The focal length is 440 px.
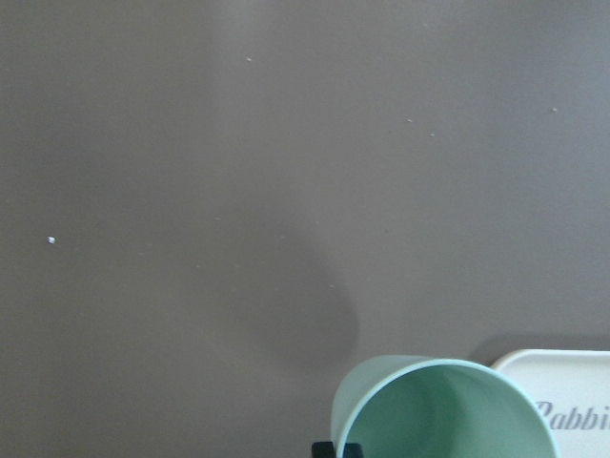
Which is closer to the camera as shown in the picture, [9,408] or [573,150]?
[9,408]

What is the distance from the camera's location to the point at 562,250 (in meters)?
0.282

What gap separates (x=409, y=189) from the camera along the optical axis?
272 millimetres

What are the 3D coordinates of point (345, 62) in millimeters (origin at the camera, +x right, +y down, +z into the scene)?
(24, -103, 270)

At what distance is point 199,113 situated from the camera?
0.849ft

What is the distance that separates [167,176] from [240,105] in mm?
60

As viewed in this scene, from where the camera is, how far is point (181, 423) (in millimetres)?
250

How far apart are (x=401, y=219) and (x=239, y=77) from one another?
0.423 ft

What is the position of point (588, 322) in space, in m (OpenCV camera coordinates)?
(0.180, 0.058, 0.281)

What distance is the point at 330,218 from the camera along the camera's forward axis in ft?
0.870

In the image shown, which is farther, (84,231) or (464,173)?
(464,173)

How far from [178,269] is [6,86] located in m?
0.140

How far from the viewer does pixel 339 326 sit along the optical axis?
0.263 metres

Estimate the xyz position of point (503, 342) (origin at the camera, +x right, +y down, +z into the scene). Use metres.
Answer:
(0.122, 0.068, 0.274)

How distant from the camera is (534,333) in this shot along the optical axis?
27.6 centimetres

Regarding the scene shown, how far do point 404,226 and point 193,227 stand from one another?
12.5cm

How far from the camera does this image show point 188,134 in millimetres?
257

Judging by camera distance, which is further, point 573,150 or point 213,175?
point 573,150

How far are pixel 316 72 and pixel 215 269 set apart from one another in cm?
13.2

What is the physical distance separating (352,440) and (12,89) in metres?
0.269

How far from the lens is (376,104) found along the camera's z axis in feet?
0.890
